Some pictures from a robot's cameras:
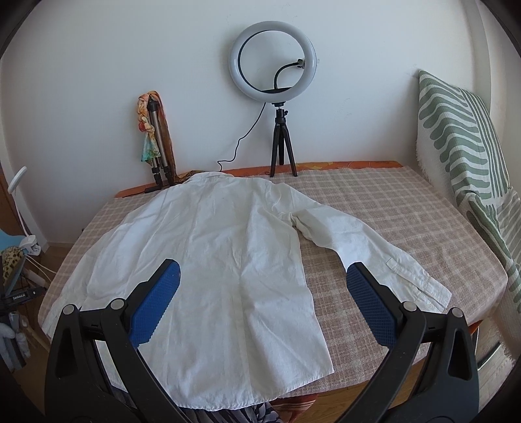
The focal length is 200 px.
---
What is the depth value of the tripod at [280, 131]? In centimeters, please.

56.9 cm

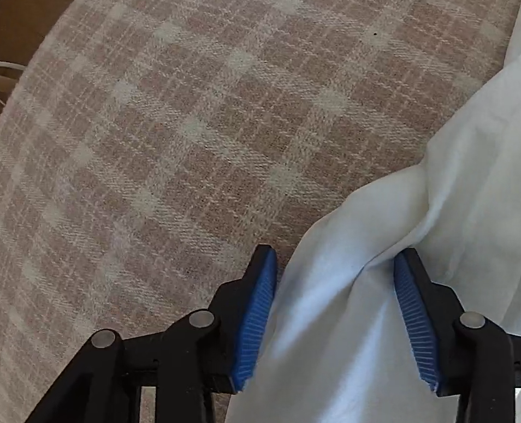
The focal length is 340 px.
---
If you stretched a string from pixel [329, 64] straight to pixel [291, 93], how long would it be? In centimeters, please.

2.2 cm

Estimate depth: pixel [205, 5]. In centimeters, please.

15.3 cm

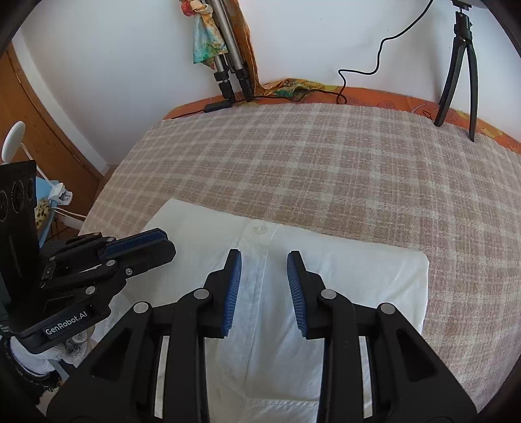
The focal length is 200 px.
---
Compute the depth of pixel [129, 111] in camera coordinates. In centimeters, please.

60.9 cm

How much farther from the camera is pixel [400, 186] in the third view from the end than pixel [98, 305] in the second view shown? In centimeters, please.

36.4 cm

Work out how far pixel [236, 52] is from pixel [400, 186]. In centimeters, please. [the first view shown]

63.5 cm

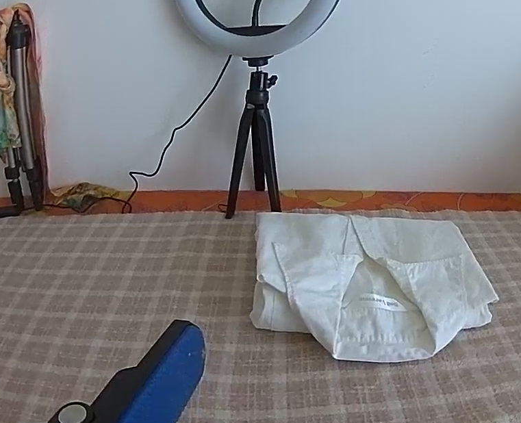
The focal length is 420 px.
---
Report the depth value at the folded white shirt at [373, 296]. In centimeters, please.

39.7 cm

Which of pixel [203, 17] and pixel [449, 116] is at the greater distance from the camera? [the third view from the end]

pixel [203, 17]

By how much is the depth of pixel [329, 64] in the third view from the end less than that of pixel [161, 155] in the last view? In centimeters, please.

54.3 cm

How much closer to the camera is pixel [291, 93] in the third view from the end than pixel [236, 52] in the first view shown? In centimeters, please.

31.5 cm

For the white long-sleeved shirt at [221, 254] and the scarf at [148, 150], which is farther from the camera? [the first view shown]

the scarf

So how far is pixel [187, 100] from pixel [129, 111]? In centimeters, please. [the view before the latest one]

34.7 cm

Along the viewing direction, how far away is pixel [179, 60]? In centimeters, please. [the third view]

37.1 cm

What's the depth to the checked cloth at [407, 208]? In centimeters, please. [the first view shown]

42.1 cm

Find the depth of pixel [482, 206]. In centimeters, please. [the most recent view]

64.6 cm

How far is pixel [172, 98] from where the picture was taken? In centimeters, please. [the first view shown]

54.0 cm

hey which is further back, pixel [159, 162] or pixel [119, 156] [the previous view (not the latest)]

pixel [119, 156]

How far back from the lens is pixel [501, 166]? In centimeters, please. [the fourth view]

66.6 cm

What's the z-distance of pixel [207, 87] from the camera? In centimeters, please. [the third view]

43.3 cm

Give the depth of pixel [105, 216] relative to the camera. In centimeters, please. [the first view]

54.6 cm

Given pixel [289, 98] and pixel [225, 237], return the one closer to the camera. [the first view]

pixel [225, 237]

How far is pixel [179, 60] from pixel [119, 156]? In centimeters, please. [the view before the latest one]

97.4 cm

